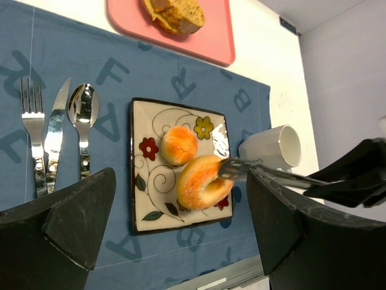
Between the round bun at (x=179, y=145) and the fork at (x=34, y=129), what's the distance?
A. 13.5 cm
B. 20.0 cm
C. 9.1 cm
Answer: B
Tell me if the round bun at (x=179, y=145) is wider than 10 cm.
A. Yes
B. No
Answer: B
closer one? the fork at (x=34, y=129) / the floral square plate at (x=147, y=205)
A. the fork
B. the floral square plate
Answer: A
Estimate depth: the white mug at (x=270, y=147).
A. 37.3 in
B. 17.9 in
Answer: B
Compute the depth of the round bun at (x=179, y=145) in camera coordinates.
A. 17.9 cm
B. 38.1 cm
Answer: B
